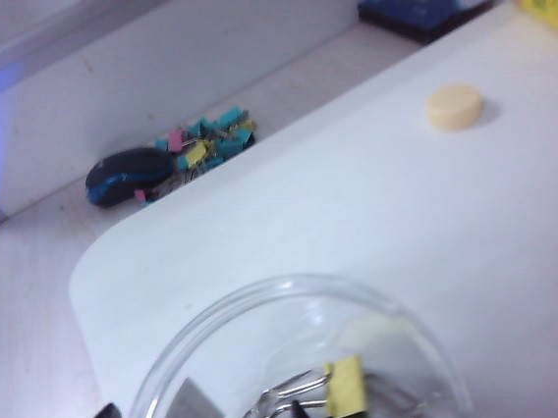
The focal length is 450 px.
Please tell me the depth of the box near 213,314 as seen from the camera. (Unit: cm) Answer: 16.4 cm
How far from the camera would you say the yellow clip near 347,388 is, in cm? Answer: 18.1 cm
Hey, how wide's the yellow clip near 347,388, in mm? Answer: 16 mm
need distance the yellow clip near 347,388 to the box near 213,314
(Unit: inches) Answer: 2.5 in
